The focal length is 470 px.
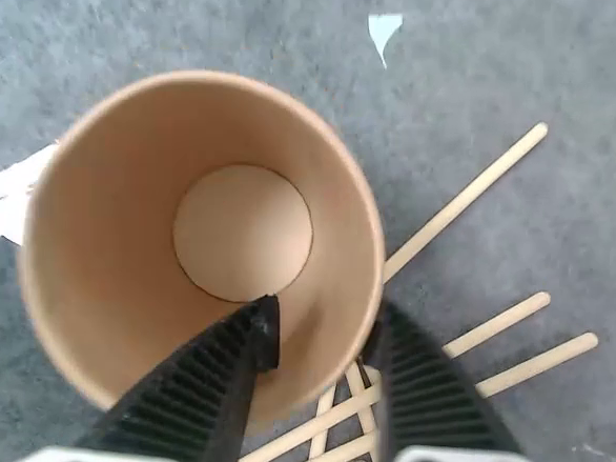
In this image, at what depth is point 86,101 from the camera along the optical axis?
0.647ft

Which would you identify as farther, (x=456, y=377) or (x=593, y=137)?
(x=593, y=137)

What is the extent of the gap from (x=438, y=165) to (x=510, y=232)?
40 millimetres

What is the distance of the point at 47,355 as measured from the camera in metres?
0.18

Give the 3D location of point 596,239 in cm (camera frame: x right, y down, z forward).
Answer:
(11.8, 0.3, 19.2)

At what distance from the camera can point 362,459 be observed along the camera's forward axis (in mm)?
182

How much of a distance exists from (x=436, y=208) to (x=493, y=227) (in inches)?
0.95

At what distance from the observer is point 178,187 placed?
17.5cm

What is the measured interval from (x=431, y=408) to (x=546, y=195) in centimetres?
13.7

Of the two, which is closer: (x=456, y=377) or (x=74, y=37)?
(x=456, y=377)

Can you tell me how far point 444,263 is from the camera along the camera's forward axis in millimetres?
191

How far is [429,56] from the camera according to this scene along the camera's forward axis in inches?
7.86

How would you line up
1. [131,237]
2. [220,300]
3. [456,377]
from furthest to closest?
1. [220,300]
2. [131,237]
3. [456,377]

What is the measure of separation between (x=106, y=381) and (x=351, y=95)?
0.464 ft

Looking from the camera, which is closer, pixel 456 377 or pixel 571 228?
pixel 456 377

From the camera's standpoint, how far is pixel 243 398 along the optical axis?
0.335 feet

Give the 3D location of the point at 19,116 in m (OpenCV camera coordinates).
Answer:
(-0.117, -0.047, 0.196)

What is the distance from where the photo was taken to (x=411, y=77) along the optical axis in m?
0.20

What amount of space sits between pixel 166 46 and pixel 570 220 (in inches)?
7.14

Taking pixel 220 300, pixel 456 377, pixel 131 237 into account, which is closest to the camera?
pixel 456 377

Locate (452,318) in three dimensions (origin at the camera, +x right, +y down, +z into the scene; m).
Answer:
(0.058, 0.035, 0.188)

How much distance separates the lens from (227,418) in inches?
3.56

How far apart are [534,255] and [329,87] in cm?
10.8
